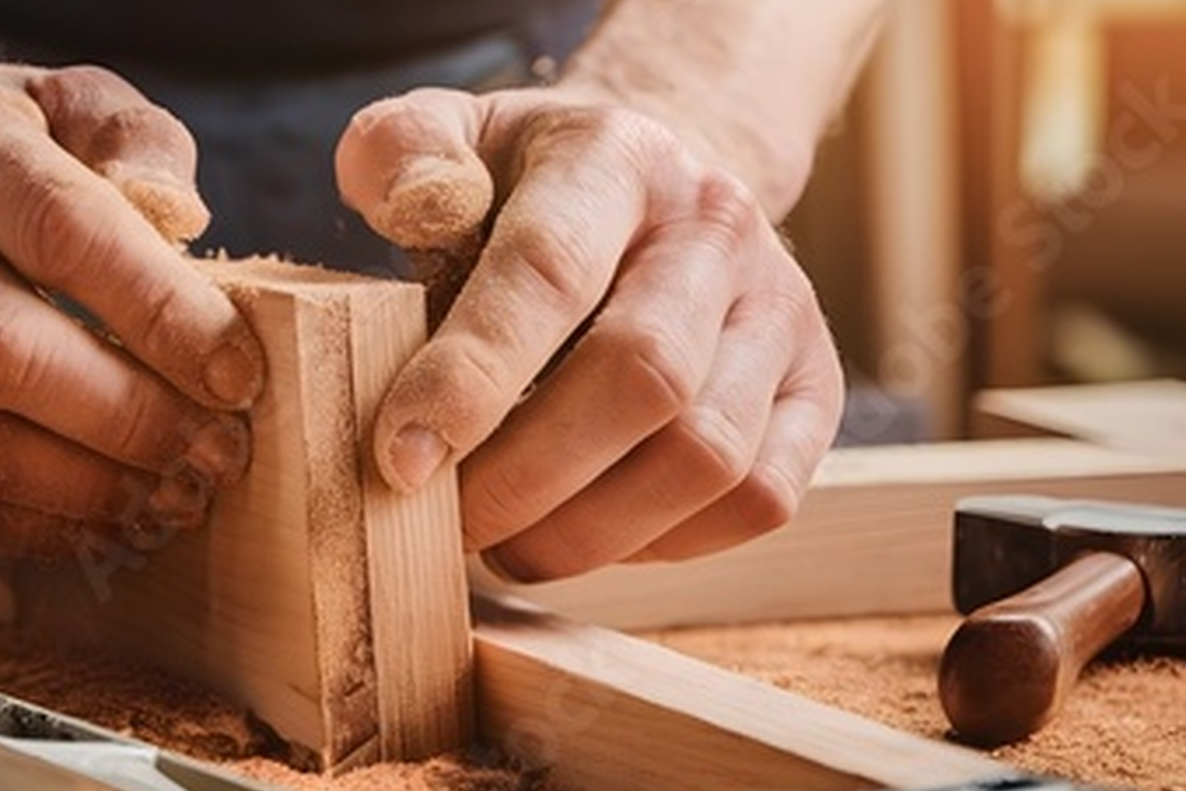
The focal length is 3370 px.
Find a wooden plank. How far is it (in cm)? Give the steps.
Position in the image: (676, 726)
Edges: (481, 684), (998, 775)
Apparent size = √((998 - 481)² + (775 - 684)²) = 525 px
Physical size ≈ 10.9 cm
Distance from the camera = focal length · physical size / apparent size = 3370 · 10.9 / 525 = 70.0 cm
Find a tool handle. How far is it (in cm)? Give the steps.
Position in the image: (1037, 649)
Edges: (949, 722), (1135, 565)
Apparent size = √((1135 - 949)² + (722 - 565)²) = 243 px
Physical size ≈ 5.3 cm
Distance from the camera = focal length · physical size / apparent size = 3370 · 5.3 / 243 = 73.5 cm
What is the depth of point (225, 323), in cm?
73.6
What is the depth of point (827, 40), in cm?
103.7
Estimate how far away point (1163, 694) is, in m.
0.779
